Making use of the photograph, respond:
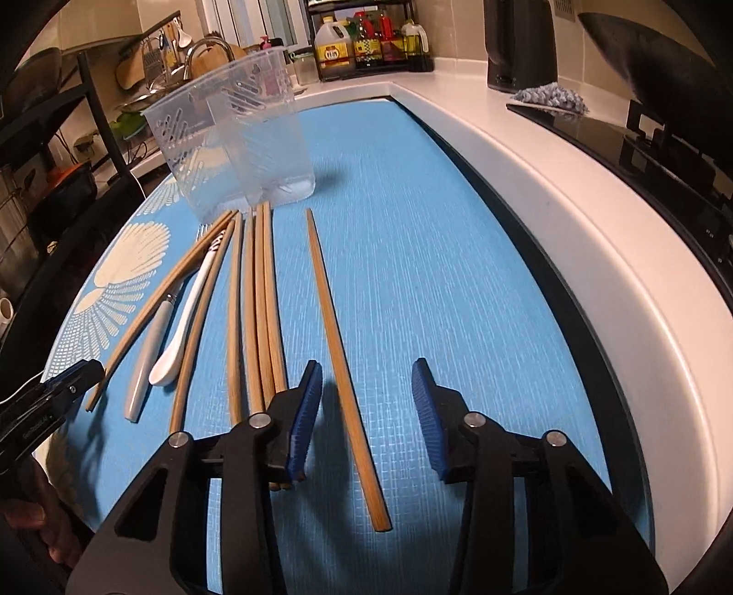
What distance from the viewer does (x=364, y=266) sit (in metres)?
0.18

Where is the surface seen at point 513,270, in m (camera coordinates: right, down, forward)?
(0.096, -0.019, 0.165)

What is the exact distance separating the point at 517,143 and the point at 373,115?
0.38 m

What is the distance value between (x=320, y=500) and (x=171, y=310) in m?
0.18

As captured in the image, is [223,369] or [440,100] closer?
[223,369]

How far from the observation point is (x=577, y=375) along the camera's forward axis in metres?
0.11

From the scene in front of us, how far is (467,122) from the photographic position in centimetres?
21.6

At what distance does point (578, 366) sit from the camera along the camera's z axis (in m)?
0.12

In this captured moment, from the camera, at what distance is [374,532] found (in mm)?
85

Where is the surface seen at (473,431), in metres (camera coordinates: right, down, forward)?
(0.032, 0.039, 0.073)

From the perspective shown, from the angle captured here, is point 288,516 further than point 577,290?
No

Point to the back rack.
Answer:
[360, 75]

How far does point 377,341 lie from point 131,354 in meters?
0.20

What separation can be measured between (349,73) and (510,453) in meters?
1.13

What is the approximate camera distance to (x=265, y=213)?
9.42 inches

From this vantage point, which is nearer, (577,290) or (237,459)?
(237,459)

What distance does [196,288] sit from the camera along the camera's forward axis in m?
0.19

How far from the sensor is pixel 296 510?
0.309 feet
